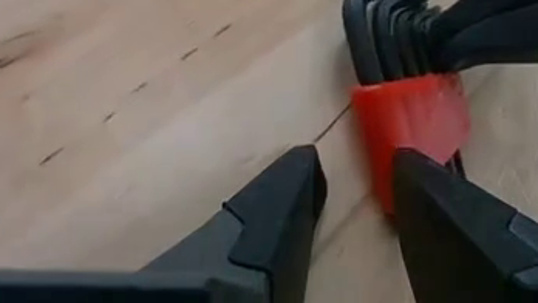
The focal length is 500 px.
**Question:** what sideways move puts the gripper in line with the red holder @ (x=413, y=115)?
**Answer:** About 1.6 cm right.

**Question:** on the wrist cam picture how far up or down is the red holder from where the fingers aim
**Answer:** Roughly 0.7 cm up.

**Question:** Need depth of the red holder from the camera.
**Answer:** Around 11.8 cm.

